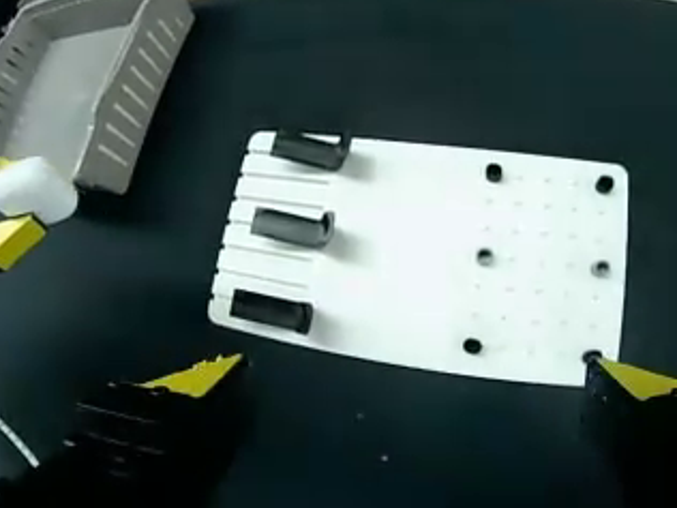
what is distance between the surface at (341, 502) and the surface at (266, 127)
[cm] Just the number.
30.6

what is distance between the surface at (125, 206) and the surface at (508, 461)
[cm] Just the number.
39.6

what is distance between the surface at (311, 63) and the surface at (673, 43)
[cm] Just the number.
33.0

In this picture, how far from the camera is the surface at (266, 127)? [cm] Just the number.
37.7

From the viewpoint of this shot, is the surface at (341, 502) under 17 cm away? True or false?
false

